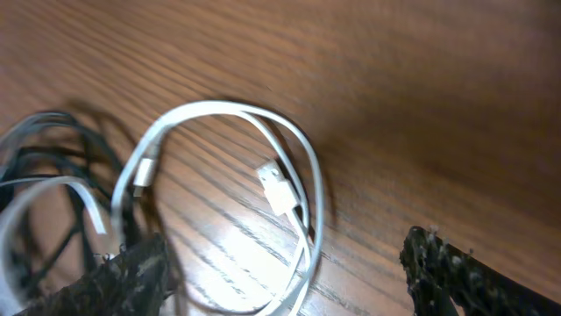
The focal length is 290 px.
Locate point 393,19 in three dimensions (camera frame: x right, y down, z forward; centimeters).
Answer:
(5.3, -6.3, 13.0)

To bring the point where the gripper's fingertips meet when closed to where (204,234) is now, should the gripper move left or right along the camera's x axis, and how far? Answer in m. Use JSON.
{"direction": "left", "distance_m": 0.042}

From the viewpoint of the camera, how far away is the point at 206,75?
0.160 metres

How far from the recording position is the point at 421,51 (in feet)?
0.416

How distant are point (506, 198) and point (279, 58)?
0.121 meters

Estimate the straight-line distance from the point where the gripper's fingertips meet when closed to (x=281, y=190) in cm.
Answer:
5.2

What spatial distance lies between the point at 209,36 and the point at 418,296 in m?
0.155

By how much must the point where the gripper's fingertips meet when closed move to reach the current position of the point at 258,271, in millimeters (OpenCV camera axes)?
(-10, 27, 58)

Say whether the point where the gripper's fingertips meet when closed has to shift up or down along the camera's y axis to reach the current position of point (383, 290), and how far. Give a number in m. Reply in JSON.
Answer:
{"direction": "down", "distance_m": 0.029}

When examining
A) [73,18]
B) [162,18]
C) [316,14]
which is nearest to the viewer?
[316,14]

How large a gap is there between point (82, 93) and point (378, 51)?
18.6cm

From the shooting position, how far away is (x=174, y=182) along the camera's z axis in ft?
0.551

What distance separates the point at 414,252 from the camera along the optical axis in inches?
3.44

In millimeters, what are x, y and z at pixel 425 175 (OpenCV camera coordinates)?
(66, 8, 127)

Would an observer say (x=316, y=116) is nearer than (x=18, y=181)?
Yes

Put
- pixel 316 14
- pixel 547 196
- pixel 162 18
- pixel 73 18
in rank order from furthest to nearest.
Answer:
pixel 73 18, pixel 162 18, pixel 316 14, pixel 547 196

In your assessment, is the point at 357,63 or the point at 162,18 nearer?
the point at 357,63

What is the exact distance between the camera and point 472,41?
12.1cm

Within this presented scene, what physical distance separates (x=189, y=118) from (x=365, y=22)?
0.105 metres

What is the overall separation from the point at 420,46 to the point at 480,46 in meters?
0.024

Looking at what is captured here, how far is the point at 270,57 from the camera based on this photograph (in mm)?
148

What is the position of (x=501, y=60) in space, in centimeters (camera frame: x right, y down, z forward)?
(9.4, -4.0, 11.8)

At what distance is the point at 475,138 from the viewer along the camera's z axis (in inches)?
4.76

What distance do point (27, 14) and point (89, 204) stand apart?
151 mm

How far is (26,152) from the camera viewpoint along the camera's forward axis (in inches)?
7.94

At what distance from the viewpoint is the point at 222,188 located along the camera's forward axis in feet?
0.520

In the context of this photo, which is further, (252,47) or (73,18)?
(73,18)
